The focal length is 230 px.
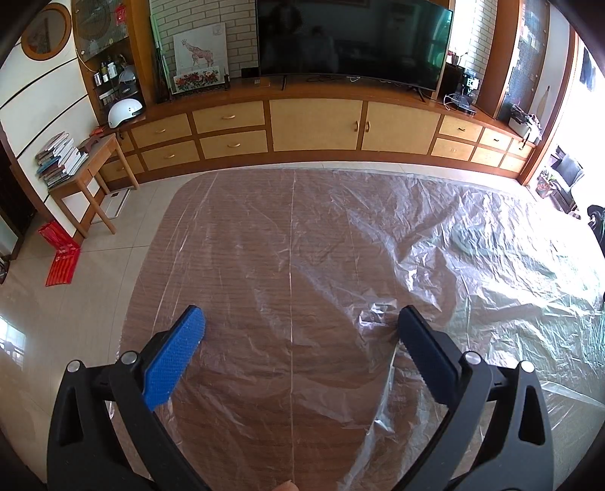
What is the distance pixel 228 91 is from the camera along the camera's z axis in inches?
46.52

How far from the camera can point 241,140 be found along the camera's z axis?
52.14 inches

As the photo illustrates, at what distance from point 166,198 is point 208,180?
55.07 inches

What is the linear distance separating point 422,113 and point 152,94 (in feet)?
6.225

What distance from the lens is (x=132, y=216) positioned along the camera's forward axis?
122.4 cm

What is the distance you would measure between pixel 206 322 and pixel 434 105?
5.730 ft

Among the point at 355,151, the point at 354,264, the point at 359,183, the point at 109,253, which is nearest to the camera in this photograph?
the point at 354,264

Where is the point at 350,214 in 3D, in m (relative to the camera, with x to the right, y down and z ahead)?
(0.035, -0.022, 0.159)

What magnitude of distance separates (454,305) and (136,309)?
199 mm

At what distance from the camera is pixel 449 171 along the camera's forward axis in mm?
1538

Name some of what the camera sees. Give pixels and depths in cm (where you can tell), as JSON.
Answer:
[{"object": "clear crinkled plastic sheet", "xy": [378, 242]}, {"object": "long wooden cabinet", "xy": [317, 125], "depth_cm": 128.8}, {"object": "large TV", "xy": [351, 38]}]

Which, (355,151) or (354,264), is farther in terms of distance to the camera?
(355,151)

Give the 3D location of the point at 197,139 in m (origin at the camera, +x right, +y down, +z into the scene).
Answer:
(-0.655, -0.685, 1.267)

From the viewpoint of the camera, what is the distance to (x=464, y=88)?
3.560 ft

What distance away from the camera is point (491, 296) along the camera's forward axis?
0.392ft

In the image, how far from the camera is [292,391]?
95 millimetres

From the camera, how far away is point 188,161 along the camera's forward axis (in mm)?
1384

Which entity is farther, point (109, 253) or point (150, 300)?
point (109, 253)
